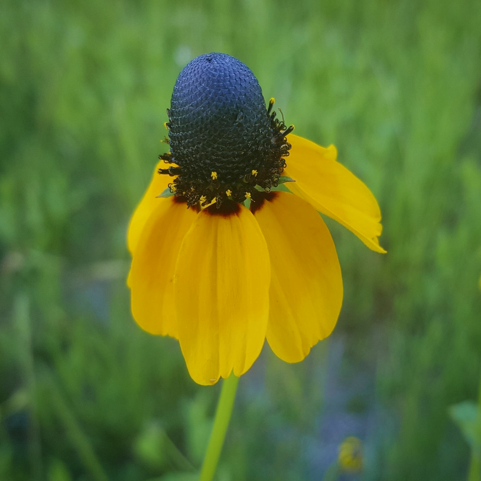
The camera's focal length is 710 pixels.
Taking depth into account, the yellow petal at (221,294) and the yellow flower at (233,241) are 0.8 centimetres apart.
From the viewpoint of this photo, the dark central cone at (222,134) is 10.0 centimetres away.
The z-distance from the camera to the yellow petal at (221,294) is 9.8 centimetres.
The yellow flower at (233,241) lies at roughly 10.0 centimetres from the camera.
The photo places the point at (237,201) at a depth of 10.4 centimetres.
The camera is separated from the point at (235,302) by 9.8 centimetres.
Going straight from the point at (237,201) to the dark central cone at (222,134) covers 1.0 centimetres.
